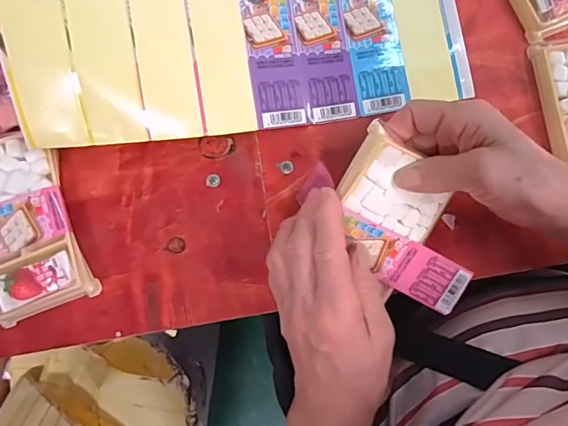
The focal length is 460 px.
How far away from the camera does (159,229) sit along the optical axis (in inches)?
14.57

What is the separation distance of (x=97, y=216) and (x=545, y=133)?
13.93 inches

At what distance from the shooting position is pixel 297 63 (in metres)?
0.357

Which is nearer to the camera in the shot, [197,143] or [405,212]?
[405,212]

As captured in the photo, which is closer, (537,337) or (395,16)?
(537,337)

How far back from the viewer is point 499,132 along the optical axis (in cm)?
25.0

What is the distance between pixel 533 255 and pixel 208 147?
0.264 m

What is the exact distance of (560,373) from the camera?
27.0 centimetres

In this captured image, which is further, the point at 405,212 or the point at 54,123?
the point at 54,123

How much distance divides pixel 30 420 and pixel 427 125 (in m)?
0.904

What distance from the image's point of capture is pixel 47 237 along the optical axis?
358mm

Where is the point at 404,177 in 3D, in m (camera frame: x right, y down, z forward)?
(0.078, -0.023, 0.286)

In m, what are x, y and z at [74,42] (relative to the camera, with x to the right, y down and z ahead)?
(-0.141, -0.118, 0.325)

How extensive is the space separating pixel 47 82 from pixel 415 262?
0.284m

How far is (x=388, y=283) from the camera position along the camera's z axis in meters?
0.326

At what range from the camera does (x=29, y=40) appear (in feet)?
1.054

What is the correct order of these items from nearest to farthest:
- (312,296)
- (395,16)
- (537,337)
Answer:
(312,296) → (537,337) → (395,16)

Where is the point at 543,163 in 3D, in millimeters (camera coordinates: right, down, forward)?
(149, -28, 247)

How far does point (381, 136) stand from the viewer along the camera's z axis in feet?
0.918

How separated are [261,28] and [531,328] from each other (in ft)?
0.981

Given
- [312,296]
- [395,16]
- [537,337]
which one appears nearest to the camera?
[312,296]

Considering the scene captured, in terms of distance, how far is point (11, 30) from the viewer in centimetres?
32.0

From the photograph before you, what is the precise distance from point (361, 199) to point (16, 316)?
0.867 ft
